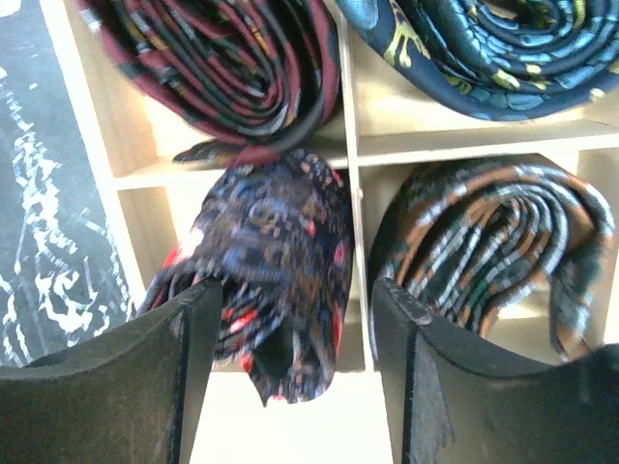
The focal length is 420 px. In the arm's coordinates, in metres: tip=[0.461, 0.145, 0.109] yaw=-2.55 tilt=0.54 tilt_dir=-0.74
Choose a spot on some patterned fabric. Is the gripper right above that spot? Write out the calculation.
Patterned fabric: at (519, 68)
Where the gripper would land: (294, 285)
Gap right in the picture ~ 0.073 m
Gap up in the picture ~ 0.074 m
Picture right, in the arm's axes = (cos(yaw), sin(yaw)) = (cos(-2.55), sin(-2.55)) = (-0.830, -0.558)
Picture up, in the arm's axes = (-sin(yaw), cos(yaw)) = (0.558, -0.830)
Move = gap right * picture right + gap up * picture up = 0.073 * (-0.830, -0.558) + 0.074 * (0.558, -0.830) = (-0.019, -0.102) m
New position = tip + move = (0.461, 0.145) + (-0.019, -0.102) = (0.442, 0.043) m
Distance to move = sqrt((-0.019)**2 + (-0.102)**2) = 0.104 m
Lined up (within 0.02 m)? 0.104 >= 0.02, so no
